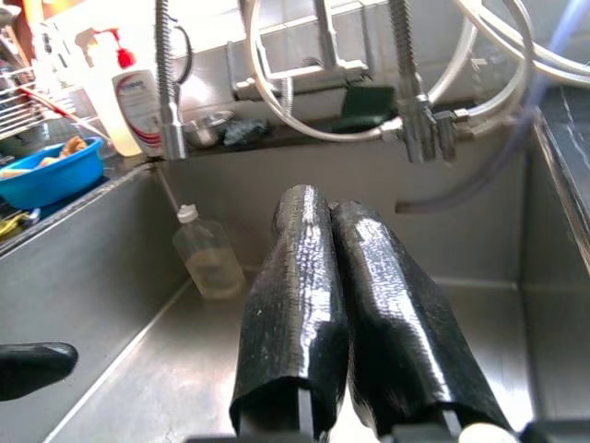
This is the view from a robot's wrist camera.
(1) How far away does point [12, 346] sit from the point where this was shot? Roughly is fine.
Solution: I'd estimate 18 centimetres.
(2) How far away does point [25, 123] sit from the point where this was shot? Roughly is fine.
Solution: I'd estimate 62 centimetres.
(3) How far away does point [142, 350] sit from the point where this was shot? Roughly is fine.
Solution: I'd estimate 56 centimetres.
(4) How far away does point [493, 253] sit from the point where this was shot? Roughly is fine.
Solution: I'd estimate 45 centimetres.
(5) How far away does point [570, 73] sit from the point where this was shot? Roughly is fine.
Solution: I'd estimate 32 centimetres.
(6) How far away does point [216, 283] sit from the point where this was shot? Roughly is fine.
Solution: I'd estimate 60 centimetres.
